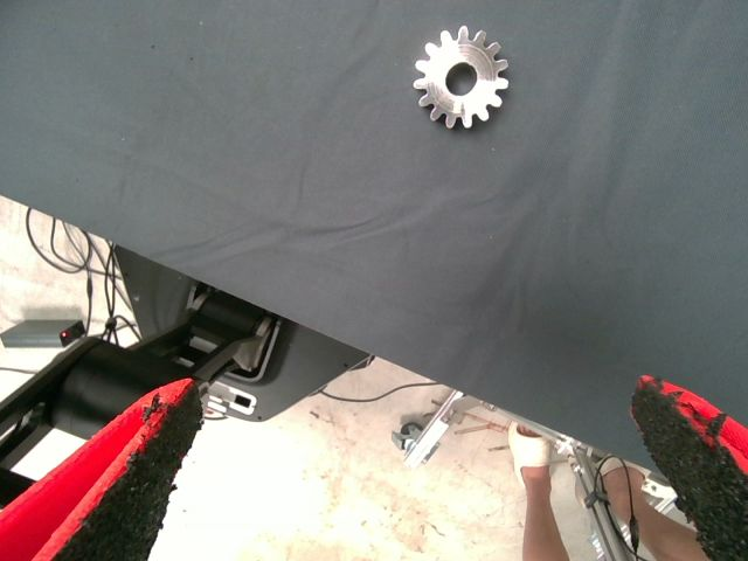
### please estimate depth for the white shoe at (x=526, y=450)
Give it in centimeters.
138.2

